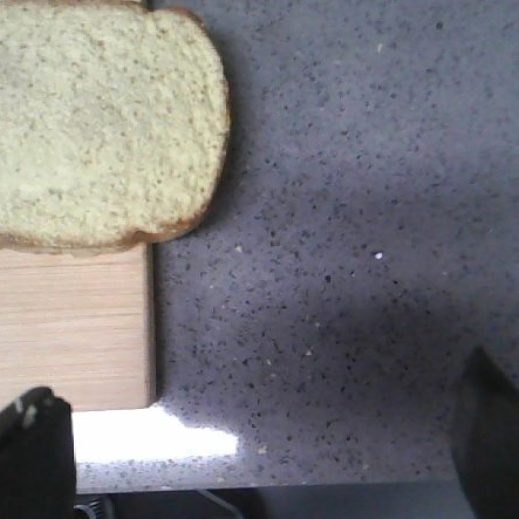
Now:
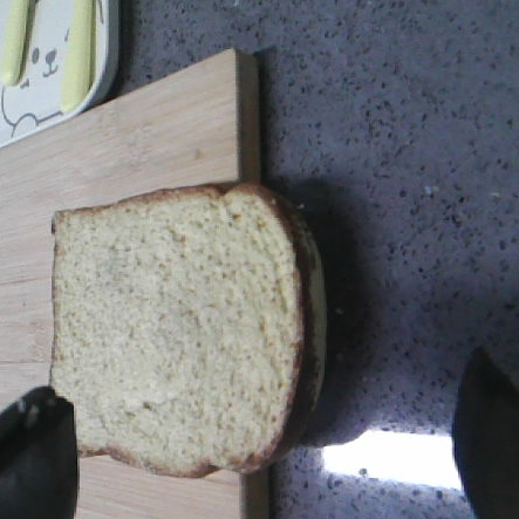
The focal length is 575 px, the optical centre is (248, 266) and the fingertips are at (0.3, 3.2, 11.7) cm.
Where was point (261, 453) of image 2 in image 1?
[192, 216]
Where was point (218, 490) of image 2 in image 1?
[118, 269]
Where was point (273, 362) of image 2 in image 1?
[202, 147]
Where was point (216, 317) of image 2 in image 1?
[143, 112]
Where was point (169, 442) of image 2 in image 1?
[87, 219]
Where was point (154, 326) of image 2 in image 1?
[65, 118]
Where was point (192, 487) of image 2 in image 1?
[87, 273]
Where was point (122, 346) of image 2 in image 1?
[18, 137]
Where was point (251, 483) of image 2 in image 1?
[149, 262]
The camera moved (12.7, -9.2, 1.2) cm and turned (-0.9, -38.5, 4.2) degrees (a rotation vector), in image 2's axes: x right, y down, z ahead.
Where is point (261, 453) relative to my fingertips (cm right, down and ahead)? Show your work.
Same point in image 1: (192, 216)
Lens distortion: small
Corrected for the turn = (192, 216) rotated by (0.9, 38.5, -4.2) degrees = (615, 185)
Parallax in x = 615 - 261 = 354 px
Pixels from centre = 615 - 248 = 367 px
Depth = (focal length * move right - pixels from centre * move ahead) / parallax = (575 * 12.7 - 367 * 1.2) / 354 = (7302.5 - 440.4) / 354 = 6862.1 / 354 = 19.4 cm
Right of the camera = (x - centre x) * depth / focal length = (261 - 248) * 19.4 / 575 = 0.4 cm
Down from the camera = (y - centre y) * depth / focal length = (453 - 266) * 19.4 / 575 = 6.3 cm
Offset = (right, down, depth) - fingertips = (0.4, 6.3, 19.4) - (0.3, 3.2, 11.7) = (0.1, 3.1, 7.7) cm
Would closing now pinch that exact spot? no
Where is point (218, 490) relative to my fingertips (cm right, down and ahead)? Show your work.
Same point in image 1: (118, 269)
Lens distortion: small
Corrected for the turn = (118, 269) rotated by (0.9, 38.5, -4.2) degrees = (525, 254)
Parallax in x = 525 - 218 = 307 px
Pixels from centre = 525 - 248 = 277 px
Depth = (focal length * move right - pixels from centre * move ahead) / parallax = (575 * 12.7 - 277 * 1.2) / 307 = (7302.5 - 332.4) / 307 = 6970.1 / 307 = 22.7 cm
Right of the camera = (x - centre x) * depth / focal length = (218 - 248) * 22.7 / 575 = -1.2 cm
Down from the camera = (y - centre y) * depth / focal length = (490 - 266) * 22.7 / 575 = 8.8 cm
Offset = (right, down, depth) - fingertips = (-1.2, 8.8, 22.7) - (0.3, 3.2, 11.7) = (-1.5, 5.6, 11.0) cm
Would closing now pinch that exact spot? no
